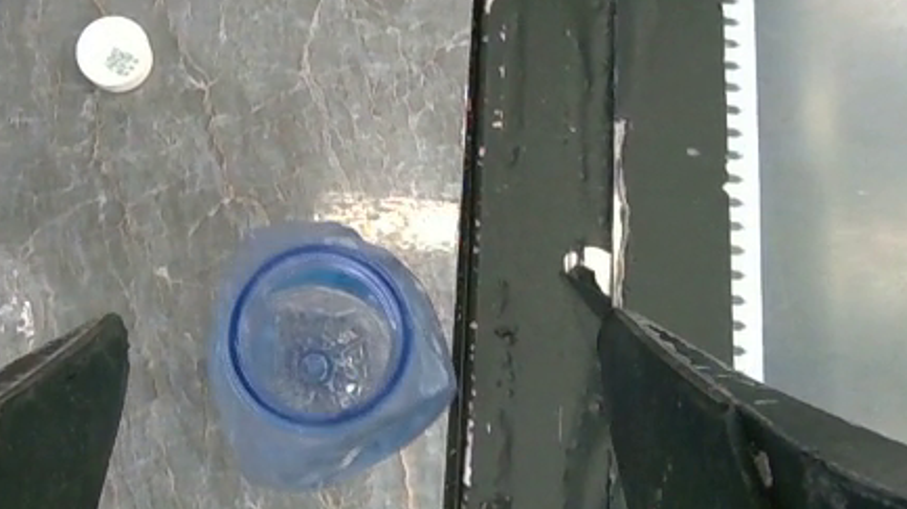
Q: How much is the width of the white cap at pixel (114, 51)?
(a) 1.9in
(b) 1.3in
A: b
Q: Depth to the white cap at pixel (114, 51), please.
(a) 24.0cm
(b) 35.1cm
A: b
